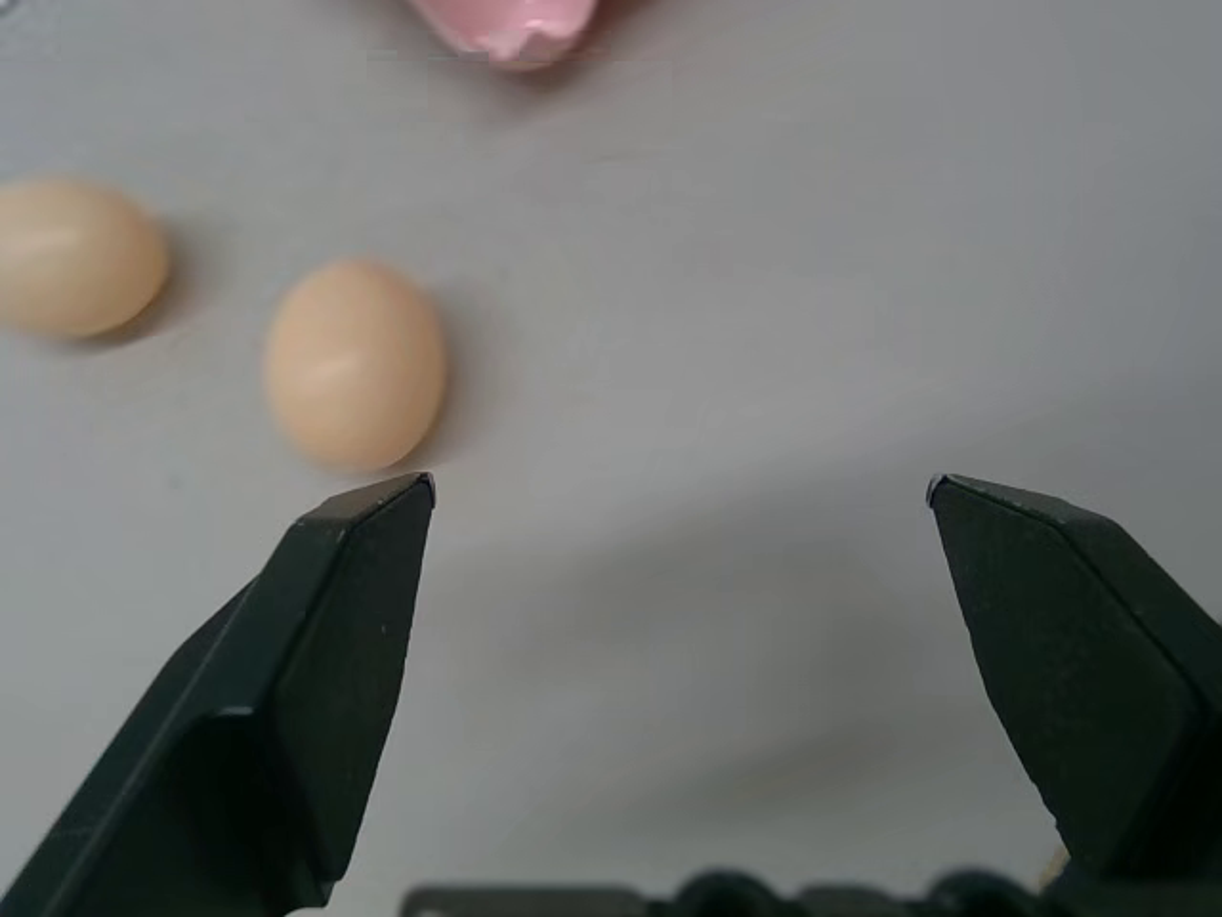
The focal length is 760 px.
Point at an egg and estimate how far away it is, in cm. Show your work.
Location: (354, 362)
Edges: (341, 466), (370, 262)
Span in pixels = sqrt((370 - 341)^2 + (466 - 262)^2) = 206 px
Actual span: about 4.4 cm
Distance from the camera = focal length * actual span / span in pixels = 760 * 4.4 / 206 = 16.2 cm
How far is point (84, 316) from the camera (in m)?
0.182
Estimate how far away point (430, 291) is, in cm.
18.5
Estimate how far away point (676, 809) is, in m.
0.113
